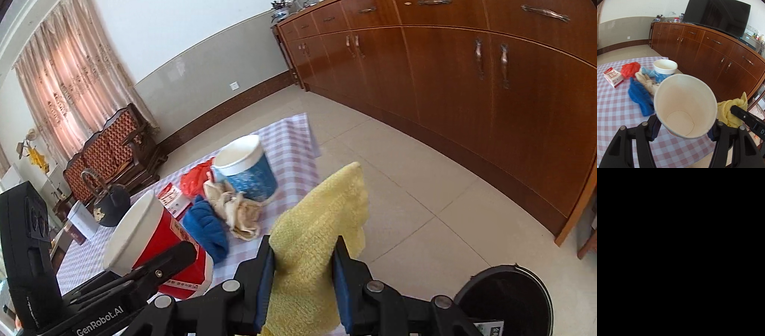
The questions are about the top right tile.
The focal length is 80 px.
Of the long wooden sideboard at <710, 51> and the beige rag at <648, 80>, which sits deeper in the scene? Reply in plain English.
My answer is the long wooden sideboard.
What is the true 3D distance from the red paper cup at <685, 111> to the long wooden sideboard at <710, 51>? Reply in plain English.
The distance is about 84.7 centimetres.
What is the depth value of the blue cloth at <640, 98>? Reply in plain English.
Depth: 17.6 centimetres.
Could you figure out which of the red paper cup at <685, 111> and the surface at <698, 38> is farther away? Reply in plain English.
The surface at <698, 38> is farther.
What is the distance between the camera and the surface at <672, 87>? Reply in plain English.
It's 9.9 centimetres away.
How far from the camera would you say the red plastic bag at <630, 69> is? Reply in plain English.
It's roughly 23.5 centimetres from the lens.
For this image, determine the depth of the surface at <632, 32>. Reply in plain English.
It's 164.2 centimetres away.
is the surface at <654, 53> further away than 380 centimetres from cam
No
